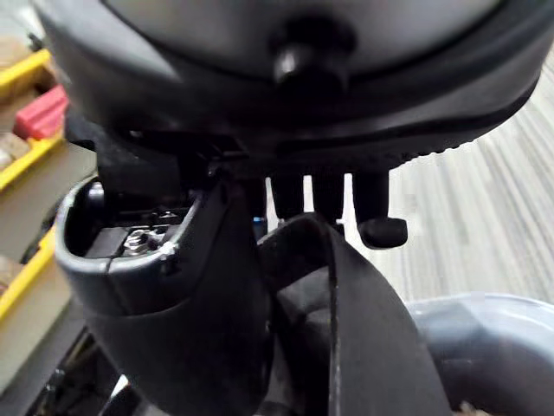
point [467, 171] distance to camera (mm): 659
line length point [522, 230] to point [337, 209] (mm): 604
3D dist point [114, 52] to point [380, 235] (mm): 115
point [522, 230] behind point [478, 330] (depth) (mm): 439
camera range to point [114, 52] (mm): 44
